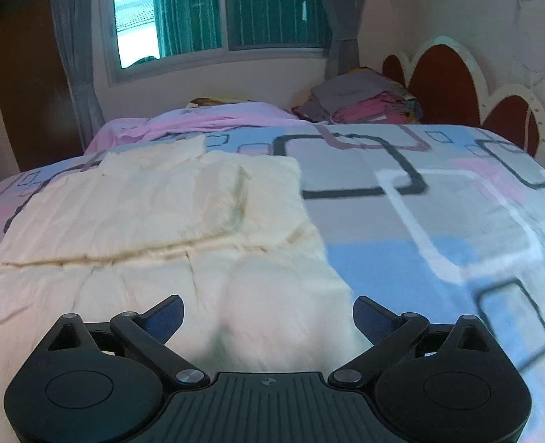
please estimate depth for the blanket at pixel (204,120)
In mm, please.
734 mm

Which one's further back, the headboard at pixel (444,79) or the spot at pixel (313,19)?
the spot at pixel (313,19)

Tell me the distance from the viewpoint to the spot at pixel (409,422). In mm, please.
36 mm

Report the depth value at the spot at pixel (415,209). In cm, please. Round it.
32 cm

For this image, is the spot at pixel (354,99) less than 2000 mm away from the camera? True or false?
true

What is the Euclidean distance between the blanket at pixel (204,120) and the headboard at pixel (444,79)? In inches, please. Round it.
49 in

